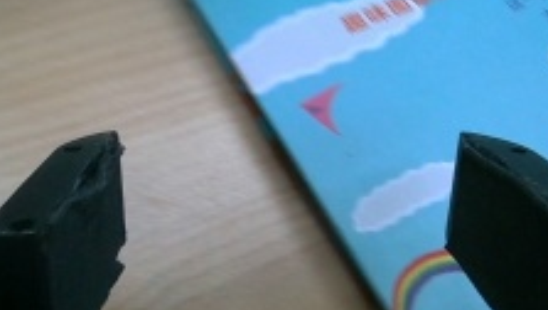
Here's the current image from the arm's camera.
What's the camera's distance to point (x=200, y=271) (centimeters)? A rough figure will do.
12 cm.

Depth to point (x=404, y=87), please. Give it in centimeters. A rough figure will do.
15 cm.

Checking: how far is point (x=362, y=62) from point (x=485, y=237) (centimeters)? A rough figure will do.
7 cm.

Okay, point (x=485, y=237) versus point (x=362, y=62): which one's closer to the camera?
Point (x=485, y=237).

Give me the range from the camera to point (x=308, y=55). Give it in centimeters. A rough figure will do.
15 cm.

